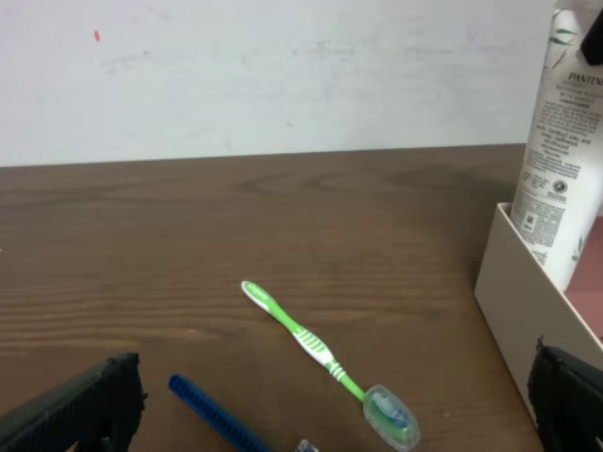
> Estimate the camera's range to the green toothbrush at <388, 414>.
237 mm
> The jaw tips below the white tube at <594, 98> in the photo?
yes
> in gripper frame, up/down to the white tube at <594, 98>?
up by 37 mm
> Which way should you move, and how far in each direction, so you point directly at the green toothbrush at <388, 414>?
right by 36 mm / down by 130 mm
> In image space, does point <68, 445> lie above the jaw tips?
no
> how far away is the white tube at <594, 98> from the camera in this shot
225 mm
